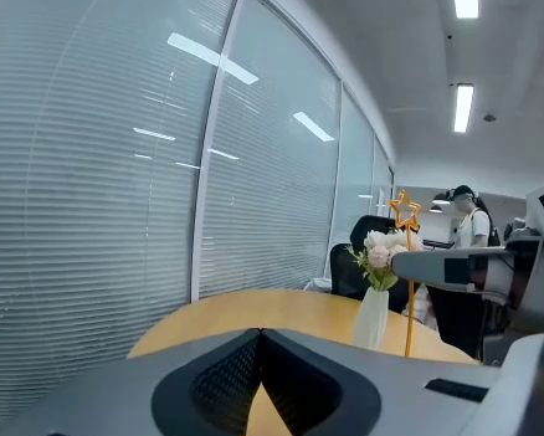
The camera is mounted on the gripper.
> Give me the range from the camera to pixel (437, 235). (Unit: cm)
380.4
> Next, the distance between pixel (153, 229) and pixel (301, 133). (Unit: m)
0.949
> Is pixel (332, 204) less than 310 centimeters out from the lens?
yes
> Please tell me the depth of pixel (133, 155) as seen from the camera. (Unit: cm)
49.4
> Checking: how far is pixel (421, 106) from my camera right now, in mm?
2536
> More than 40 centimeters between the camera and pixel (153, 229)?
yes
